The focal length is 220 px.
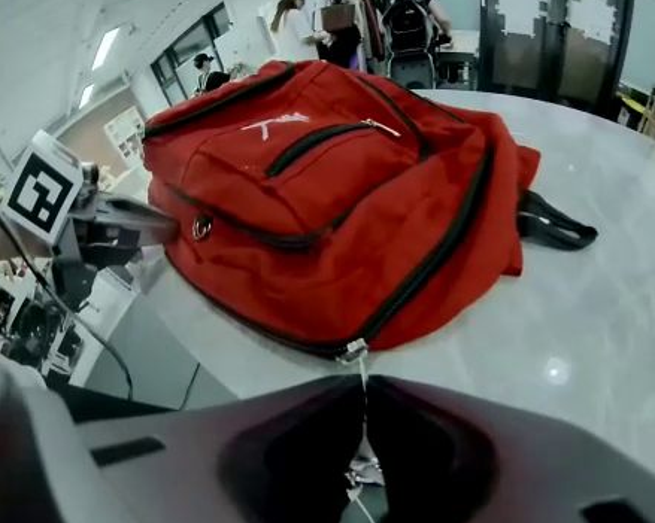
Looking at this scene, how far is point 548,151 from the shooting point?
197 millimetres

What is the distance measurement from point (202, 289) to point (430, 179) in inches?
8.42

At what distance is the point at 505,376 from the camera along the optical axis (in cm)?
9.0

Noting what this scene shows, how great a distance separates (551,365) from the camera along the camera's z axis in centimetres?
8.1

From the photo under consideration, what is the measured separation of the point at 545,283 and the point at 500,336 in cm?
5.5

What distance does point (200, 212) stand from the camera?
0.746 feet

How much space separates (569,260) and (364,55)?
2.722 m

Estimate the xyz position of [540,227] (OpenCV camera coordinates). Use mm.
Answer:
(165, -28, 129)

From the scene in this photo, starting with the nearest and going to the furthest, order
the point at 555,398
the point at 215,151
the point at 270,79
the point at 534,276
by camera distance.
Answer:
1. the point at 555,398
2. the point at 534,276
3. the point at 215,151
4. the point at 270,79

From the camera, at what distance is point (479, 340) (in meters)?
0.107

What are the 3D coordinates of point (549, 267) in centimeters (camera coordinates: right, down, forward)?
(15.7, 0.4, 11.4)

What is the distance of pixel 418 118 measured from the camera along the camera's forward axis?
22.8cm

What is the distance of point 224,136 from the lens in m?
0.199

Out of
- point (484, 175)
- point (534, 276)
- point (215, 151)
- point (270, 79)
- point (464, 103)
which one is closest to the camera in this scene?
point (534, 276)

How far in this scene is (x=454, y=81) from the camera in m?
1.998

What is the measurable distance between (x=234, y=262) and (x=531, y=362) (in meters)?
0.215

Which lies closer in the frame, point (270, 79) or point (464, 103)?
point (270, 79)

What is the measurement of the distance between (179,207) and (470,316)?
30.2cm

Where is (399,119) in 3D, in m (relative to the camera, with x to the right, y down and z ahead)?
(0.073, -0.154, 0.211)

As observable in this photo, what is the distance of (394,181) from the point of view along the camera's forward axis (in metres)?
0.156

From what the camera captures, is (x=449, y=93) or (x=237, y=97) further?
(x=449, y=93)

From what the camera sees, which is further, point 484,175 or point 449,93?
point 449,93

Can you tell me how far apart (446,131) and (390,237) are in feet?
0.510
